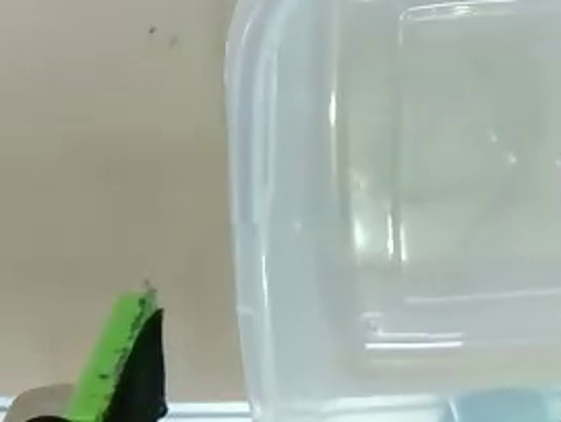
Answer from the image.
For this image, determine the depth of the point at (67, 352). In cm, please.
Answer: 29.4 cm.
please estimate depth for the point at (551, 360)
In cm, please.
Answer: 29.3 cm.
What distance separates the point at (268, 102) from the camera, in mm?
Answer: 238 mm.
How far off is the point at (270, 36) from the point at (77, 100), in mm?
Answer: 68 mm.
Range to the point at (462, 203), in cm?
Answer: 25.9 cm.
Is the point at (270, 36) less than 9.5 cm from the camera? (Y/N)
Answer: N.
